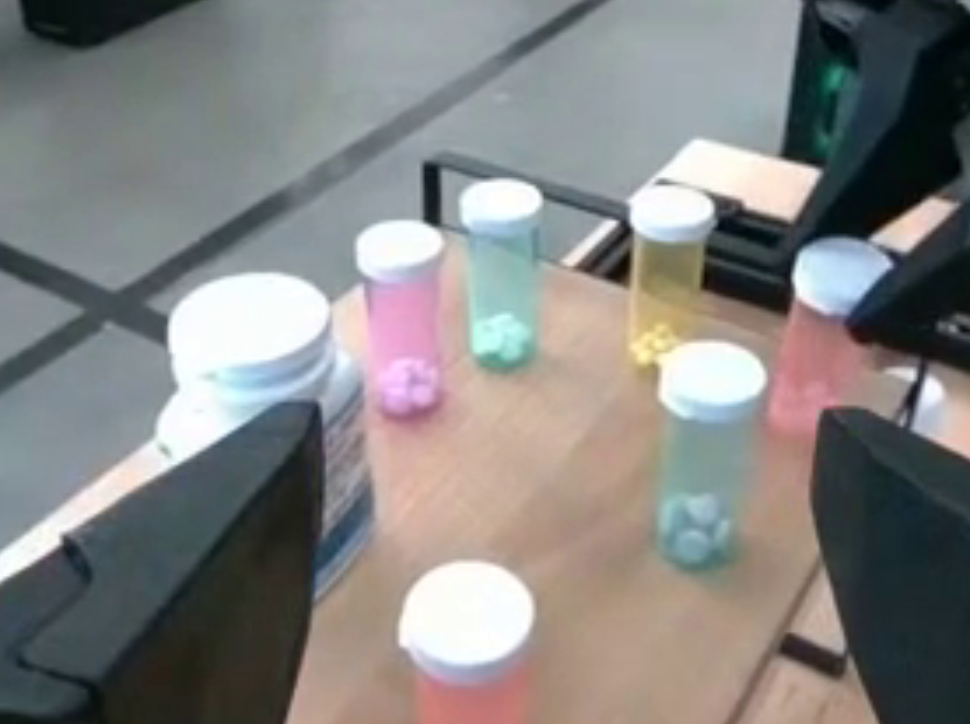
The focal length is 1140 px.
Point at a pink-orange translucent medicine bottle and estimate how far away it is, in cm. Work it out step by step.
Pixel: (467, 606)
Edge pixels: (418, 699), (527, 699)
Size in the image = 527 − 418 = 109 px
Actual size ≈ 2.2 cm
Depth = focal length × actual size / size in the image = 1140 × 2.2 / 109 = 23.0 cm
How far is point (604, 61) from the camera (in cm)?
306.4
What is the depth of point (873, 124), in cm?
33.4
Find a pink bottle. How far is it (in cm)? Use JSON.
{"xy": [824, 362], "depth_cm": 34.9}
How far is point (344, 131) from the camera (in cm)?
274.7
